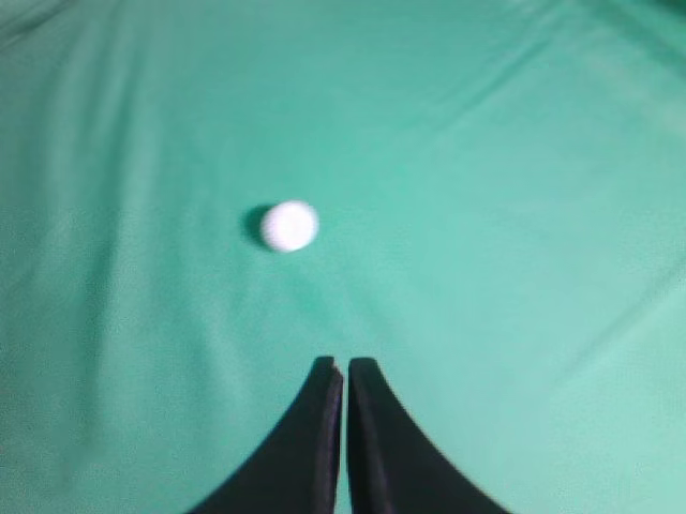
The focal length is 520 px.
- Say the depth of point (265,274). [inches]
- Around 19.2 in.
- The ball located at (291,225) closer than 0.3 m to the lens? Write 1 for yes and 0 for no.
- 0
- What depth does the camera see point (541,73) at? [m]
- Roughly 0.538 m from the viewpoint.
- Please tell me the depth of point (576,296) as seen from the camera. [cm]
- The depth is 44.5 cm.
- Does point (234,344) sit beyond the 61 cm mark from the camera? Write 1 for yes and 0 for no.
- 0
